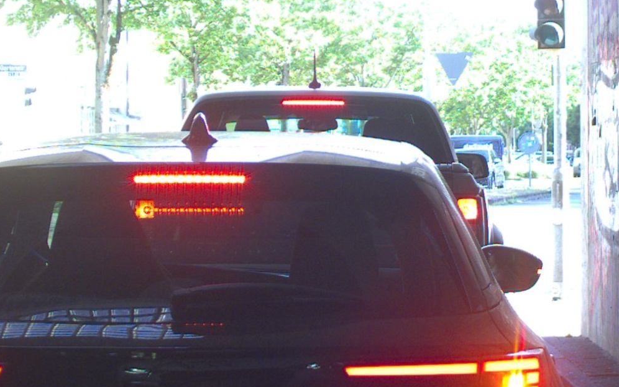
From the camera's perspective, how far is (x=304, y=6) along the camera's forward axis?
7625cm

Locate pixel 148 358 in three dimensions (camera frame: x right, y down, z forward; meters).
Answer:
(-0.33, 0.34, 4.42)

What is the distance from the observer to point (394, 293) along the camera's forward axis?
4.65 m

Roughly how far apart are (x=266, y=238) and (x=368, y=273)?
234mm

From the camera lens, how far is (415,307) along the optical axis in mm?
4532

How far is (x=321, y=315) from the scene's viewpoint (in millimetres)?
4368

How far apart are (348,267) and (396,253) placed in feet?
0.45

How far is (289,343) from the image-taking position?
438 cm

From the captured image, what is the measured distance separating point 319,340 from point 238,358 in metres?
0.23

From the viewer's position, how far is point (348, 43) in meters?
78.1

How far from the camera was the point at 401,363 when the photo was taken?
4403 mm

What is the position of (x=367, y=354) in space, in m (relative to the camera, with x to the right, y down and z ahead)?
(0.12, 0.33, 4.43)

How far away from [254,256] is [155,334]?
10.8 inches

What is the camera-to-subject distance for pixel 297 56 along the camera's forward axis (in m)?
78.6

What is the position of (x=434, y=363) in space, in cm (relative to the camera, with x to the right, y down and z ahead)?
(26, 35, 440)

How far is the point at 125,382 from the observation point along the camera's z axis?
431 cm
